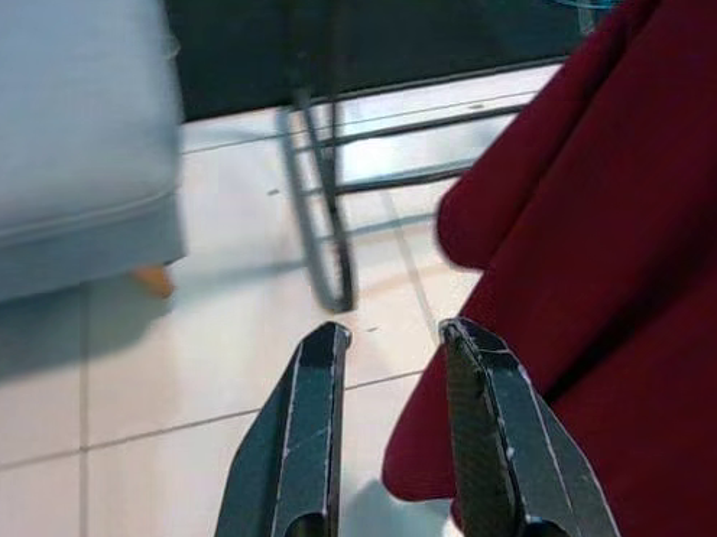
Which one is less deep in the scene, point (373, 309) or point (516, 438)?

Point (516, 438) is the nearer one.

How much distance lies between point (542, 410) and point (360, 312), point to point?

Just about 34.6 inches.

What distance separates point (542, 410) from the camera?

The depth is 3.2 inches.

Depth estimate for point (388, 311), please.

Maybe 37.7 inches.

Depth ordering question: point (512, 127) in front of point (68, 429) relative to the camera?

yes

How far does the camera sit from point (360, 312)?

Somewhere near 37.7 inches.

